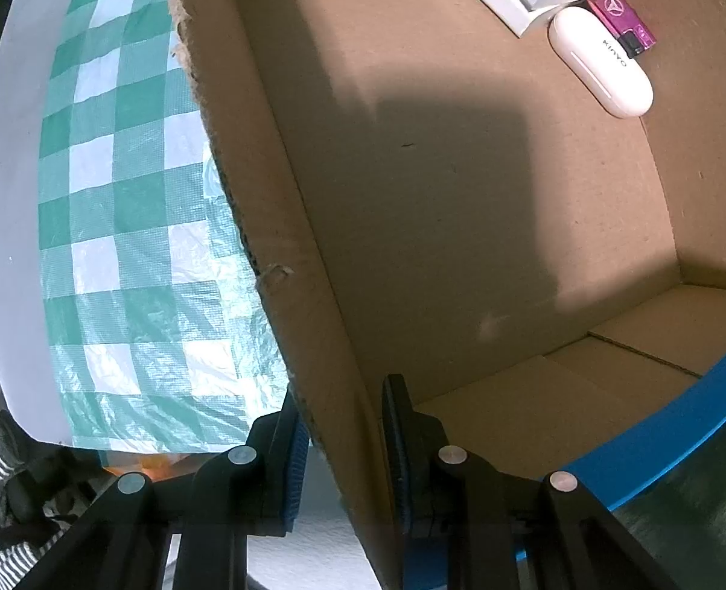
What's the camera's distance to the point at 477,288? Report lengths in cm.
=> 20.5 centimeters.
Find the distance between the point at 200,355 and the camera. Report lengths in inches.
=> 9.4 inches.
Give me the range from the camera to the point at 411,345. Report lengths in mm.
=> 207 millimeters.
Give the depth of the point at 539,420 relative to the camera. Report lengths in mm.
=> 145 millimeters.
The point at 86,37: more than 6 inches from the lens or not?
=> Yes.
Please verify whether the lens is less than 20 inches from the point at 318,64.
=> Yes.
